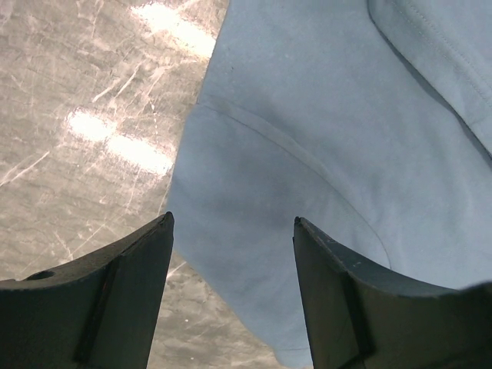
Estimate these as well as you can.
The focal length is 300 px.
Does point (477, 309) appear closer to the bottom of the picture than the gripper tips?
yes
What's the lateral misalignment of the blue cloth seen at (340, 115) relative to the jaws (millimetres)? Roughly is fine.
74 right
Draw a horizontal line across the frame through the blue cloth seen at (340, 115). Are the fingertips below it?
yes
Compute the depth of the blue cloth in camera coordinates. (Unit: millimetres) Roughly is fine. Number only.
218
